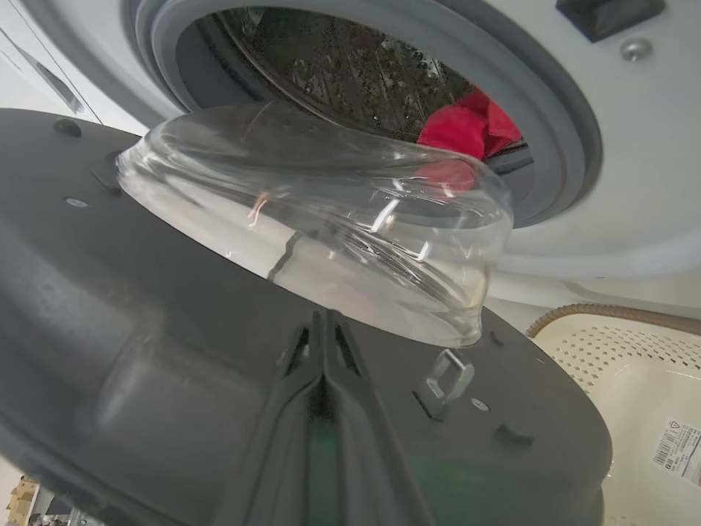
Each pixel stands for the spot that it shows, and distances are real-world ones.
Tell me how far it is between pixel 618,416 and pixel 662,272. Tell me briefly.
=> Roughly 215 millimeters in a straight line.
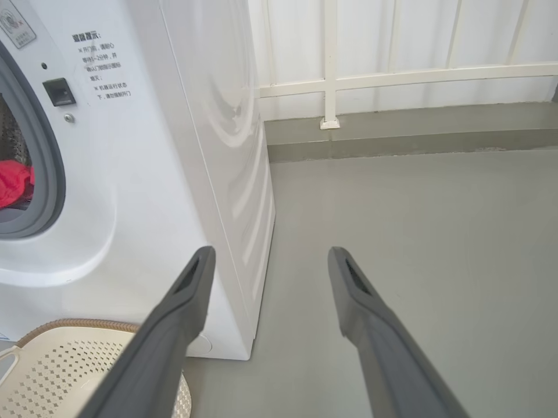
Tell me how far it is between pixel 25,47 and pixel 465,164. Tell me briefly.
=> Roughly 1105 millimeters in a straight line.
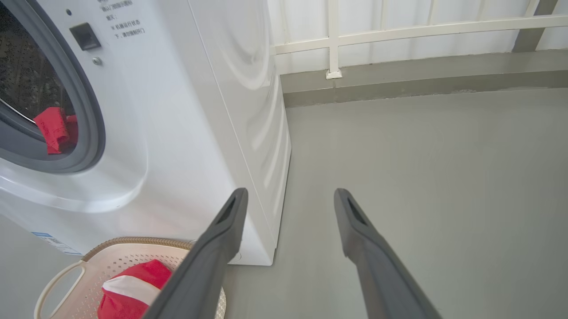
Tell me how far it is between pixel 360,11 and pixel 80,61. Tell me briefly.
=> Roughly 1068 millimeters in a straight line.
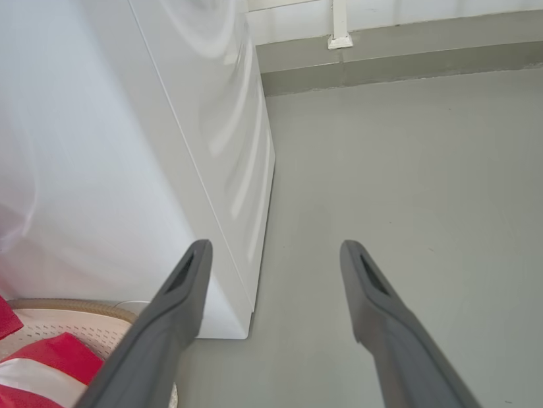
Tell me how far it is between pixel 513,187 and pixel 8,182. Tell me briefly.
=> Roughly 746 millimeters in a straight line.
